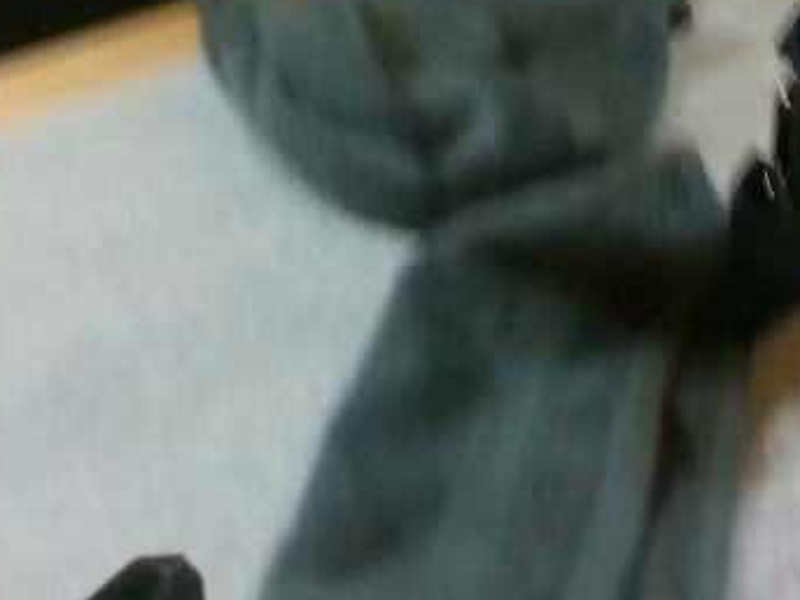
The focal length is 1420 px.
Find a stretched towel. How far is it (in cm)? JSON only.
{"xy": [418, 96], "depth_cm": 60.6}
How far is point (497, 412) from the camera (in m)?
0.553
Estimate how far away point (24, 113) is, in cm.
71.1
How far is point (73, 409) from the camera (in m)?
0.549
